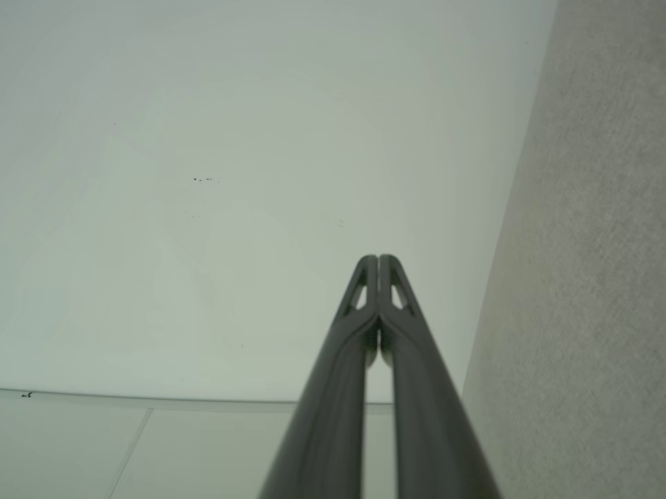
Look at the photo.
At what distance from the camera does the spot at pixel (655, 428) appear? In cm, please. Round it. Don't use digits.
Answer:
Fifteen centimetres
Depth-wise, which is further back, the spot at pixel (624, 379) or the spot at pixel (560, 225)?
Answer:
The spot at pixel (560, 225)
Is the spot at pixel (78, 198) out past 100 centimetres from the camera?
Answer:
No
Quick sanity check: the spot at pixel (96, 41) more than 86 centimetres out from the camera?
Answer:
No
From where the camera stands, is the spot at pixel (638, 67) or the spot at pixel (174, 390) closer?
Answer:
The spot at pixel (638, 67)
If I drew a straight line from the spot at pixel (560, 225) to the spot at pixel (655, 428), how long would it be? In cm, please. Round it. Don't use digits.
Answer:
Sixteen centimetres
